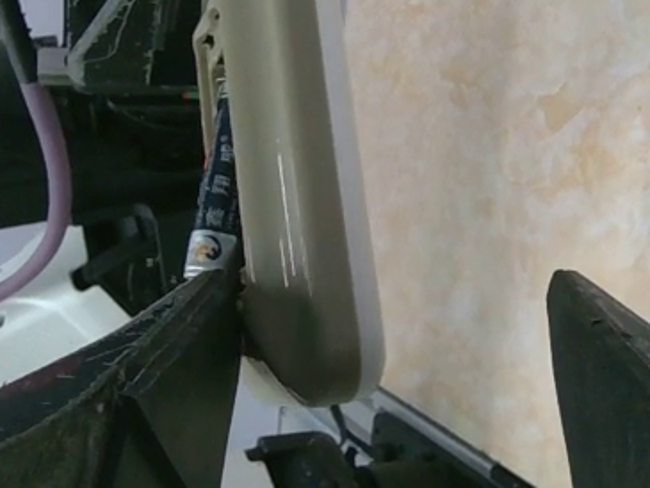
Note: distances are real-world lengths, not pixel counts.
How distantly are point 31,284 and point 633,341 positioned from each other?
0.297 metres

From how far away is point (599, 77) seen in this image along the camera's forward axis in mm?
444

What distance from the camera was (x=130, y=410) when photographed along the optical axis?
9.3 cm

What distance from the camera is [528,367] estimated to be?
1.651ft

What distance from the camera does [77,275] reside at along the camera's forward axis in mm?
342

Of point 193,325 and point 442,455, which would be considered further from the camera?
point 442,455

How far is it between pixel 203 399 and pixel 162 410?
0.067 feet

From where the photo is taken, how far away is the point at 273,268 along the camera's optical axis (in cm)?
13.3

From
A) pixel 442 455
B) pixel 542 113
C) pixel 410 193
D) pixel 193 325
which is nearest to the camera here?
pixel 193 325

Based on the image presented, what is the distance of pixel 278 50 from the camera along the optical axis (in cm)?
13.4

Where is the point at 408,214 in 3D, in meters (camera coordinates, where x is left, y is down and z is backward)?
(-0.071, -0.025, -0.641)

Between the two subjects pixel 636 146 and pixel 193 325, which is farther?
pixel 636 146

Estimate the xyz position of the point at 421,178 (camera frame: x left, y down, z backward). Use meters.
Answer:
(-0.079, -0.053, -0.623)

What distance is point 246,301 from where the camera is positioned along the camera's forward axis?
0.140 metres

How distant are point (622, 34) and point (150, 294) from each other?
0.976ft

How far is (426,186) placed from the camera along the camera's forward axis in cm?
61.5

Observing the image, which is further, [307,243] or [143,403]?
[307,243]

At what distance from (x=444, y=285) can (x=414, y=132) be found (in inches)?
5.23

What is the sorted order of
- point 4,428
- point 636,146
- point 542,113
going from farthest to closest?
1. point 542,113
2. point 636,146
3. point 4,428

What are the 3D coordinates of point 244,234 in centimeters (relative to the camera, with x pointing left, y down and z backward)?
(1.4, -0.2, -14.0)

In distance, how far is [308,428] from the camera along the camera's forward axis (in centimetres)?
79.1

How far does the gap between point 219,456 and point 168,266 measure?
0.681 ft
